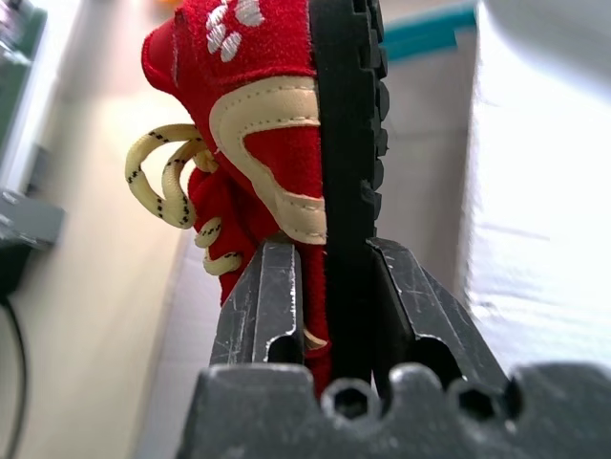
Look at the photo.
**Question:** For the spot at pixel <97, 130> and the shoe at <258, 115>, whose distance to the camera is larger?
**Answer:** The spot at pixel <97, 130> lies farther out.

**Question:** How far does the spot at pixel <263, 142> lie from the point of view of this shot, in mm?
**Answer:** Depth: 81 mm.

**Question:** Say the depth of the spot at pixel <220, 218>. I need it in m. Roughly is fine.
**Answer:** Approximately 0.11 m.

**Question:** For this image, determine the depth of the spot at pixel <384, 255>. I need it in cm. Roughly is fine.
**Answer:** 8 cm.

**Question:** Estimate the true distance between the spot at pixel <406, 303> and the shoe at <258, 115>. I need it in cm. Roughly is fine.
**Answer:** roughly 5 cm

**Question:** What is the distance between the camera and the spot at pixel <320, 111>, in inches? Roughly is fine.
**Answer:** Its depth is about 3 in.

